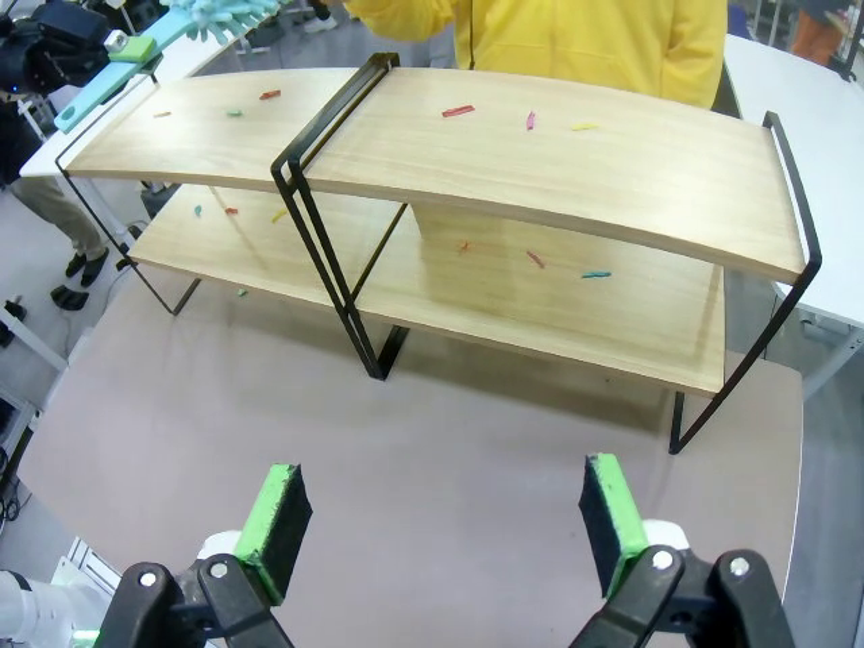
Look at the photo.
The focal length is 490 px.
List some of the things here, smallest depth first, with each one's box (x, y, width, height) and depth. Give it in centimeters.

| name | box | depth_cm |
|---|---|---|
| white table | [19, 282, 783, 366] | 56.0 |
| white table | [725, 36, 139, 361] | 88.8 |

